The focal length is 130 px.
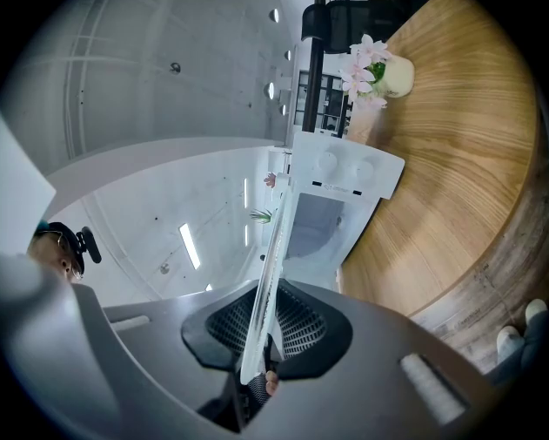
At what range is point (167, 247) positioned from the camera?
2.415m

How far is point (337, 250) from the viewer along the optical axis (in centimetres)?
44.0

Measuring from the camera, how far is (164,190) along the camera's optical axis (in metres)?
2.103

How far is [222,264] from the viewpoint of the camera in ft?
15.551

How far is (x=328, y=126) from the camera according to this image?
4169 millimetres

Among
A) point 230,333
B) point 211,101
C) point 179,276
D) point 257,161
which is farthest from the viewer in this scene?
point 257,161

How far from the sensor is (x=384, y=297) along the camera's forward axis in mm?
206

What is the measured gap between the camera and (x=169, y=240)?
96.47 inches

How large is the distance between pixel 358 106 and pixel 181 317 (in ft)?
2.770

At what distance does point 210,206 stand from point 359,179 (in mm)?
3907

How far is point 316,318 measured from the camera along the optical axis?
6.6cm

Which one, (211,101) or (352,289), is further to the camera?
(211,101)

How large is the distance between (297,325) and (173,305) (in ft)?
0.278

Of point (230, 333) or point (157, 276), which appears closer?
point (230, 333)

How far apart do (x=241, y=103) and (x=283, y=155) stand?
2.486 meters

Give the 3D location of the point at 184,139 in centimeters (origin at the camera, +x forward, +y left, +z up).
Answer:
(104.3, 90.8, 80.7)

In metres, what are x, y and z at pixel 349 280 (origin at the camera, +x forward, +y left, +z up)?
(0.378, -0.246, -0.202)

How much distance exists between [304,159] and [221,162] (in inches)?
158.22

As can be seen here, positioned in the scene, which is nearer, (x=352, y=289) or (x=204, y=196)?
(x=352, y=289)

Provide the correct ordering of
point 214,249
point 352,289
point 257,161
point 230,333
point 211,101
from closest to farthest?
point 230,333 < point 352,289 < point 211,101 < point 214,249 < point 257,161

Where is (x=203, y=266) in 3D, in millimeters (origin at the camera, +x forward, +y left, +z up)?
(3698, 2224, -1457)

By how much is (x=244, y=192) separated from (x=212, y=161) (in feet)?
6.392

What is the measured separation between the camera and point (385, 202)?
10.82 inches
